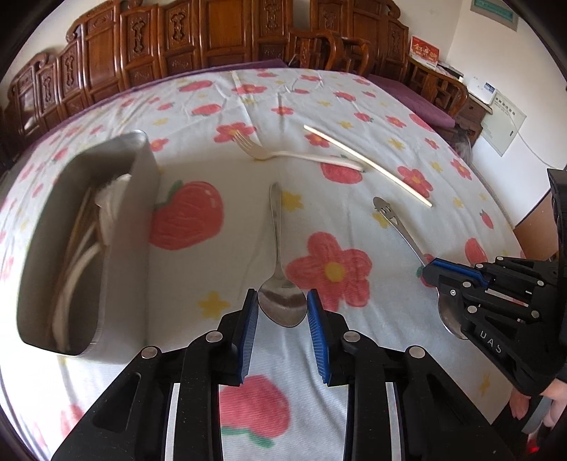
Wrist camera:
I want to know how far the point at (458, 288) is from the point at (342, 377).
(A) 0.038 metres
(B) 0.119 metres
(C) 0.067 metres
(B)
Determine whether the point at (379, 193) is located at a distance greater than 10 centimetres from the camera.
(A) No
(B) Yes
(B)
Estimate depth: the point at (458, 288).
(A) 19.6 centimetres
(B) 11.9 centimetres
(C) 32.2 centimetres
(B)
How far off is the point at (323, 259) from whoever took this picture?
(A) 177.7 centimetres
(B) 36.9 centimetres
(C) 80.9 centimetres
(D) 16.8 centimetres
(D)
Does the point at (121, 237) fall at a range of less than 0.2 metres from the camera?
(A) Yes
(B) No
(A)
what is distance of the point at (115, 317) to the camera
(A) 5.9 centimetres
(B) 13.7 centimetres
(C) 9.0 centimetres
(C)
